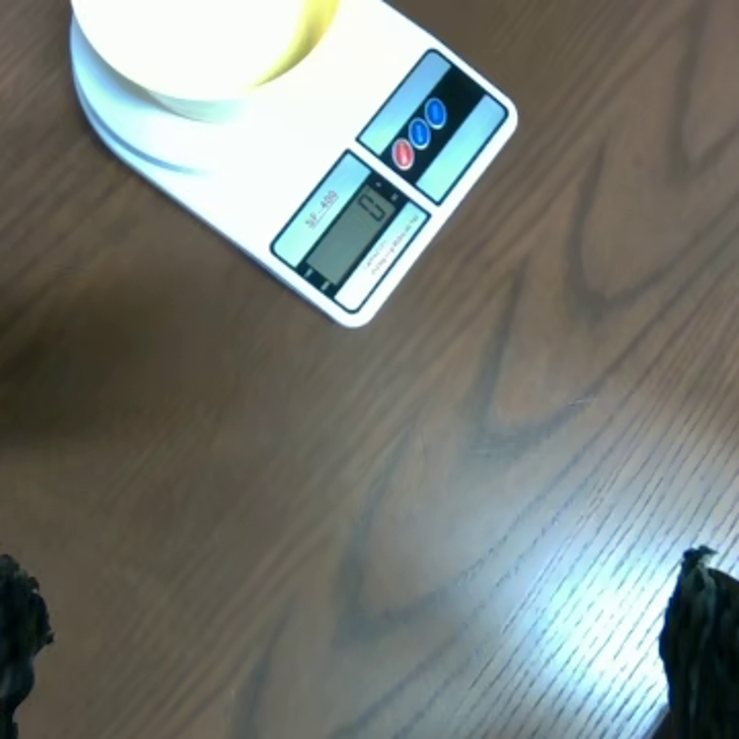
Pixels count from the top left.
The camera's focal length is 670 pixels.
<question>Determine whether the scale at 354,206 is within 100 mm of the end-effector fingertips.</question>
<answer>No.</answer>
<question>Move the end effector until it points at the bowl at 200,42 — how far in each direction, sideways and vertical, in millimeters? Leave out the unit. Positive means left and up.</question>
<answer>(+76, +74)</answer>
